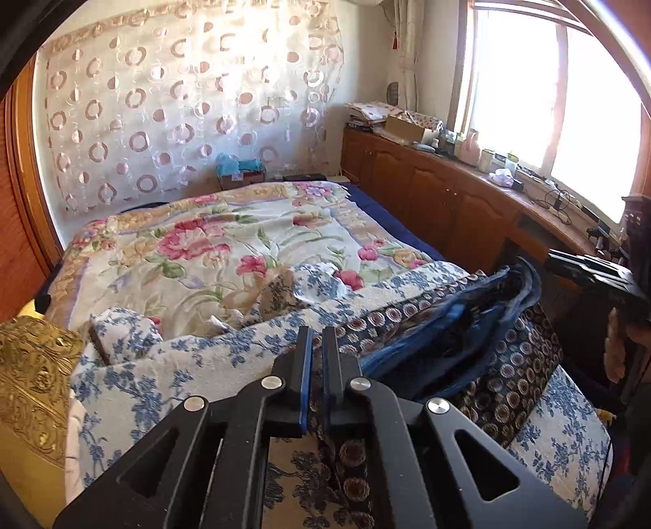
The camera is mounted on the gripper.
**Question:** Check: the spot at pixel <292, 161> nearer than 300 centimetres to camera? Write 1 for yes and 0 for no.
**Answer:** 1

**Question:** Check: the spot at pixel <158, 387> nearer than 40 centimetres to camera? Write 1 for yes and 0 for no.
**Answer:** 1

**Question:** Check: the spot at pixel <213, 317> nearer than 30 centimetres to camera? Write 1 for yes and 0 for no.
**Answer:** 0

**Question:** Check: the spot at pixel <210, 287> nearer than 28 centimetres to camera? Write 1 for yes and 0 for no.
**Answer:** 0

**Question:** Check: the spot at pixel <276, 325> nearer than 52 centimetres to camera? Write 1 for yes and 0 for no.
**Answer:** 1

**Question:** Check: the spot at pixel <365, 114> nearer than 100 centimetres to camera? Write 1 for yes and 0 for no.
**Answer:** 0

